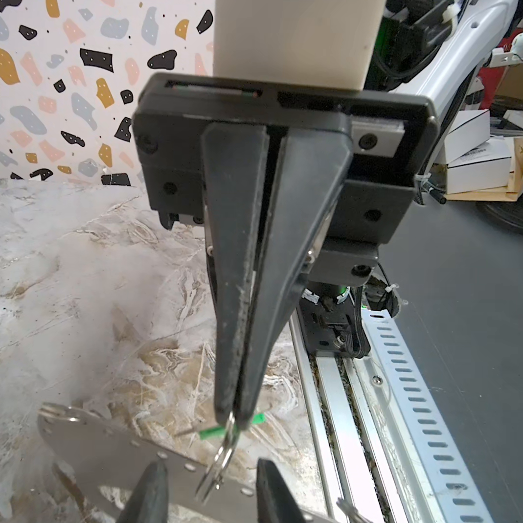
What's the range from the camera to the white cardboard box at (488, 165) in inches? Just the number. 23.6
